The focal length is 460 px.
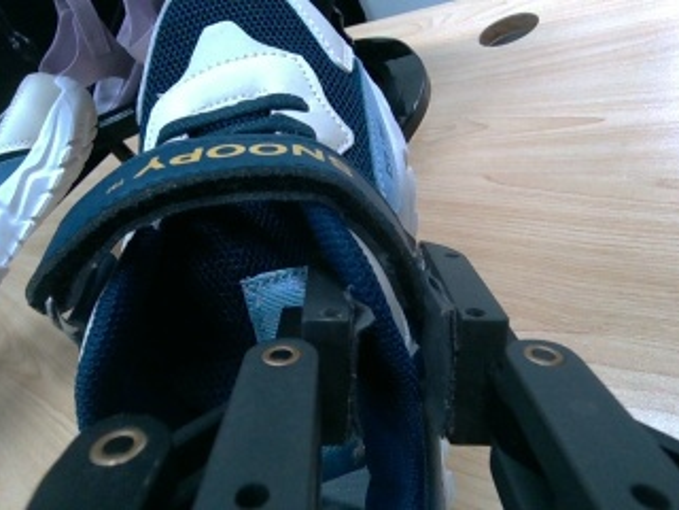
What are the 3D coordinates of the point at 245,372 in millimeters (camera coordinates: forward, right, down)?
(66, -13, 17)

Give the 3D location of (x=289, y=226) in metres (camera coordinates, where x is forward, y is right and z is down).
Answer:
(0.106, -0.011, -0.007)

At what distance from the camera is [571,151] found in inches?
10.58

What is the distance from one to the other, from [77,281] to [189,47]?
0.245ft

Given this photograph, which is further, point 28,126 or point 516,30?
point 516,30

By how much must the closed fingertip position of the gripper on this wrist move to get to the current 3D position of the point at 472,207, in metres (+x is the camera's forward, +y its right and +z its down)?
(0.166, 0.070, -0.035)

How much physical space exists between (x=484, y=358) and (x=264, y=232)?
5.7 cm

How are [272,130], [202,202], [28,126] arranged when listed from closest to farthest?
[202,202] → [272,130] → [28,126]

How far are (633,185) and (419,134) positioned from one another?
6.22 inches

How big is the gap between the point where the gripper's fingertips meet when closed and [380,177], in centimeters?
2.8

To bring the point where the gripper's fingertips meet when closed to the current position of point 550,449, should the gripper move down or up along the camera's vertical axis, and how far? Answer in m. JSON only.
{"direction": "down", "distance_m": 0.017}

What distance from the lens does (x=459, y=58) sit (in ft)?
1.304

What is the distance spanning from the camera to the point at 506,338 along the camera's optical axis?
7.7cm

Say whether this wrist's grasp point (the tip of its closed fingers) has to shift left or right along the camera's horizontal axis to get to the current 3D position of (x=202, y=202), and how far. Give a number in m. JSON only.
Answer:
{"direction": "left", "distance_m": 0.034}

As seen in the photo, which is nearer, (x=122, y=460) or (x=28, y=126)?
(x=122, y=460)

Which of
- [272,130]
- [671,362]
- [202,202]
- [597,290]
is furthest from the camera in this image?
[597,290]

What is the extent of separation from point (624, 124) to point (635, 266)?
4.09 inches

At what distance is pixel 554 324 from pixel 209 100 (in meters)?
0.173

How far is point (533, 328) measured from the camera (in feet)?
0.690

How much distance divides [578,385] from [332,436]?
3.9cm

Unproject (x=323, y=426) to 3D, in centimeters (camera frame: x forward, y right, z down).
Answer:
(7.8, -0.3, 2.9)

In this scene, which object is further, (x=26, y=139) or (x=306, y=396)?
(x=26, y=139)

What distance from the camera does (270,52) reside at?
125 mm

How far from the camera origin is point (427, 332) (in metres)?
0.089

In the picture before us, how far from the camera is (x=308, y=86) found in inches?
4.81

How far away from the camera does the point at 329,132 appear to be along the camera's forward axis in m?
0.117

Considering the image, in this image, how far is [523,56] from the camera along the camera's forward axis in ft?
1.171
